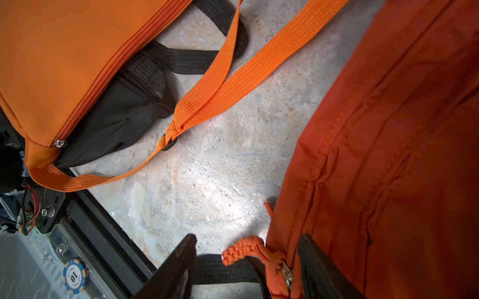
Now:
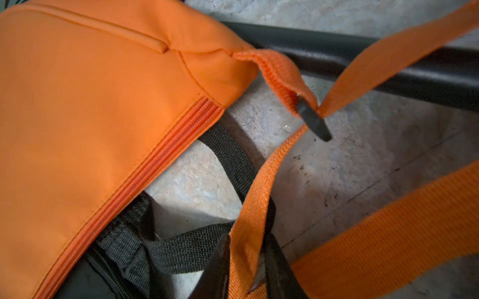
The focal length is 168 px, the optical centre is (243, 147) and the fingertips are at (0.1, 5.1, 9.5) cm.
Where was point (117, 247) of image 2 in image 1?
[141, 69]
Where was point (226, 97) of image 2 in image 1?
out of view
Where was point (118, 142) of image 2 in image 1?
out of view
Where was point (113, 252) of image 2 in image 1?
[139, 72]
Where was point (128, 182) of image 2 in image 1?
[153, 19]
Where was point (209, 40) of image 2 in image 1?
out of view
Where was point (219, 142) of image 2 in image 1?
[210, 6]
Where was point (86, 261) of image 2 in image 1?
[118, 82]
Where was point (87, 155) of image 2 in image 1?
out of view
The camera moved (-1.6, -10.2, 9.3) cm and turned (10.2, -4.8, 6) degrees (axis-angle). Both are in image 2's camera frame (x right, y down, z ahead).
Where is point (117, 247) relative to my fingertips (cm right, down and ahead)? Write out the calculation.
Same point in image 1: (141, 69)
Lens distortion: small, but non-square pixels can throw off triangulation
Depth by eye ≈ 11.9 cm
Right of the camera ≈ -9.0 cm
Down from the camera ≈ 6.6 cm
Offset = (right, down, depth) - fingertips = (-9.0, 6.6, 11.9) - (0.1, 5.1, 9.5) = (-9.1, 1.5, 2.4) cm
Between the fingers? no
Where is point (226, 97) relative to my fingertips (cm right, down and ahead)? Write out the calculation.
Same point in image 1: out of view, so can't triangulate
Depth by eye ≈ 8.9 cm
Right of the camera = (x - centre x) · depth / focal length = (226 - 243) · 8.9 / 168 = -0.9 cm
Down from the camera = (y - centre y) · depth / focal length = (97 - 147) · 8.9 / 168 = -2.6 cm
Offset = (right, down, depth) - fingertips = (-0.9, -2.6, 8.9) - (0.1, 5.1, 9.5) = (-1.0, -7.7, -0.6) cm
Between the fingers? no
